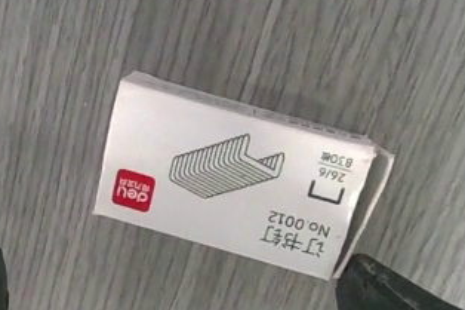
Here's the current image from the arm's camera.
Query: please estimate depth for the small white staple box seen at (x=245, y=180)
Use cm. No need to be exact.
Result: 13 cm
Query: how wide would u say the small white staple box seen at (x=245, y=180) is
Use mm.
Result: 31 mm
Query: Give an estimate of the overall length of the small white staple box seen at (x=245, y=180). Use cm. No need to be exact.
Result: 6 cm
